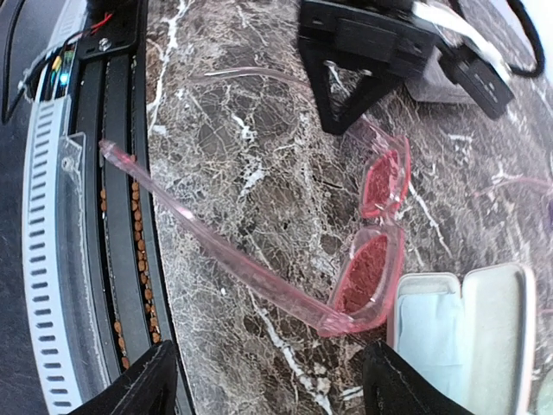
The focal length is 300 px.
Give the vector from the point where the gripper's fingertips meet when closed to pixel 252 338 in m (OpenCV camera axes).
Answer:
(-0.012, 0.041, 0.105)

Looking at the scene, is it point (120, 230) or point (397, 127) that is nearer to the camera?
point (120, 230)

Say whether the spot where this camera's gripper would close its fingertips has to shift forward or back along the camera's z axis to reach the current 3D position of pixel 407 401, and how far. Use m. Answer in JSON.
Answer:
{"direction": "back", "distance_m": 0.034}

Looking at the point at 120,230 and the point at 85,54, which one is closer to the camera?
the point at 120,230

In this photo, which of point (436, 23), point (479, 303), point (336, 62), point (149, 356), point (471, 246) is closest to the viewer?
point (149, 356)

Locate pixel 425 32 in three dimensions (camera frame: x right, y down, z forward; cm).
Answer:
(6.7, -7.5, 9.9)

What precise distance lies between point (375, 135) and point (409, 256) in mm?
115

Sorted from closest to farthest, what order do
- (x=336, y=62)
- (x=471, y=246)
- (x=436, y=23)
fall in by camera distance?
(x=436, y=23), (x=336, y=62), (x=471, y=246)

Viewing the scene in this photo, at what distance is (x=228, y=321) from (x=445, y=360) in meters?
0.18

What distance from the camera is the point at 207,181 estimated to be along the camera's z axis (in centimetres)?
23.0

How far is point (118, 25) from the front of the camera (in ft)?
0.87

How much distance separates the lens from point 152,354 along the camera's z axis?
0.261 ft

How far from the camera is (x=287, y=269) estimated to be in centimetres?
21.6

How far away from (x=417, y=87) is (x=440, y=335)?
0.24m

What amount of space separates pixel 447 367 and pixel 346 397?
86 mm

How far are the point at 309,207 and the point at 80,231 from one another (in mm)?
185

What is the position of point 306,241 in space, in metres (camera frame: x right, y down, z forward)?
(0.029, 0.025, 0.224)

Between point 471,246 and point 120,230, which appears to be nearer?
point 120,230

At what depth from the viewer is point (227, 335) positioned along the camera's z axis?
0.648ft

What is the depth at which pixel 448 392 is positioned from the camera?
0.18 m

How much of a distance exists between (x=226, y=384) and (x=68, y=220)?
0.581 feet

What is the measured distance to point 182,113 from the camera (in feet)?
0.81

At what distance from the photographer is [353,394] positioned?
192 millimetres

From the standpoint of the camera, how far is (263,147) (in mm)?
243

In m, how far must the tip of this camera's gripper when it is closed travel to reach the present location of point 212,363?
0.12

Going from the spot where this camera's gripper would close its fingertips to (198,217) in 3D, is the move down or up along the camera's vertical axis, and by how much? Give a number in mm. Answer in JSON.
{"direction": "up", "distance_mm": 45}

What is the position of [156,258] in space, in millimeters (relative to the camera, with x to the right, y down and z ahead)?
(-83, 38, 209)
